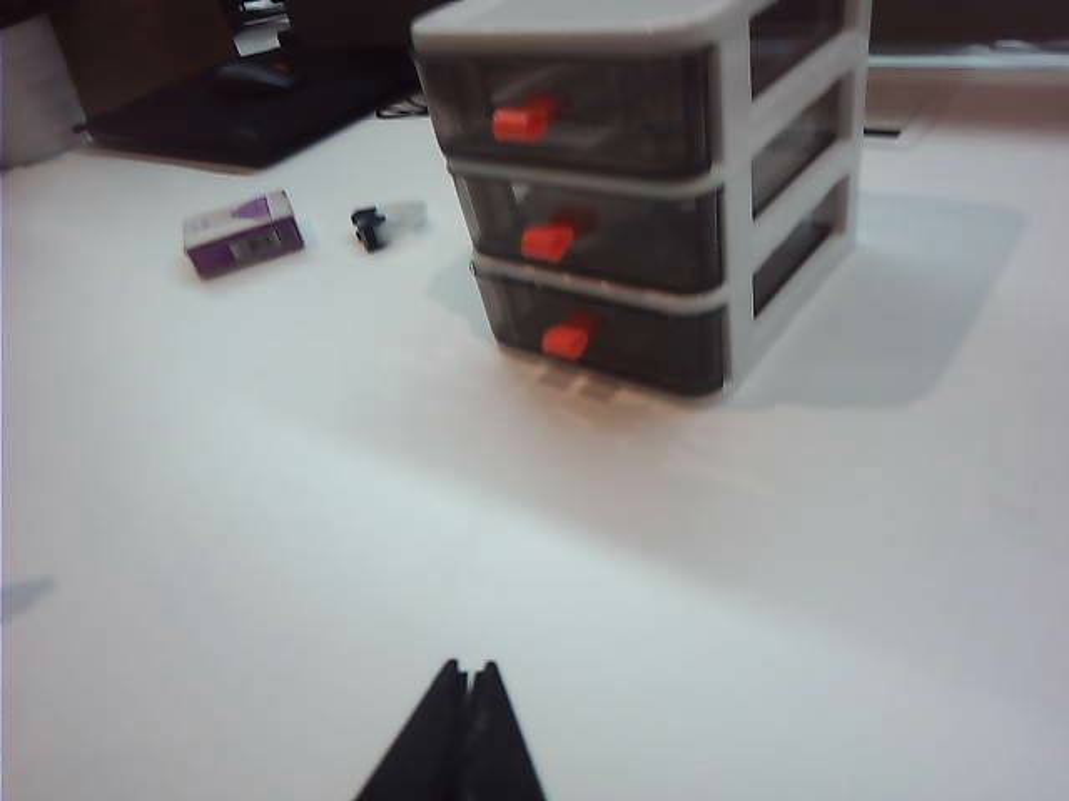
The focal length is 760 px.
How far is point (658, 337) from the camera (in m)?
0.317
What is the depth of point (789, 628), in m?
0.233
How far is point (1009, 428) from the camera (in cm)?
28.3
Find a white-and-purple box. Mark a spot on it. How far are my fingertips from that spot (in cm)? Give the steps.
Where the fingertips would meet: at (472, 693), depth ≈ 9.6 cm
White-and-purple box: at (254, 232), depth ≈ 51.3 cm
Ahead = object depth - fingertip depth = 51.3 - 9.6 = 41.7 cm
Right of the fingertips ≈ -18.5 cm
Down from the fingertips ≈ -14.8 cm
Total distance = √(ahead² + right² + down²) = √(41.7² + (-18.5)² + (-14.8)²) = 48.0 cm
